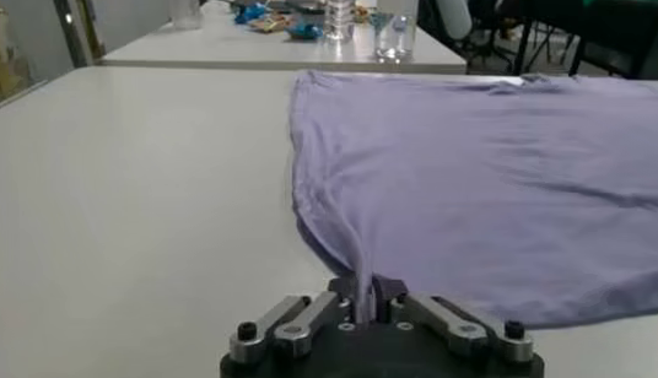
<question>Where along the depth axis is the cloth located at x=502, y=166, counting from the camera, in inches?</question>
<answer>approximately 14.3 in</answer>
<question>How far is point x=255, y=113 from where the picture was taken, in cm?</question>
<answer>approximately 45.4 cm</answer>
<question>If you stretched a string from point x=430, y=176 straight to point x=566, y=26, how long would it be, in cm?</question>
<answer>approximately 264.7 cm</answer>
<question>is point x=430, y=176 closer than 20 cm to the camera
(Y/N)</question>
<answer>N</answer>
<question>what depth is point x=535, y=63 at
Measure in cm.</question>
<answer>approximately 363.3 cm</answer>
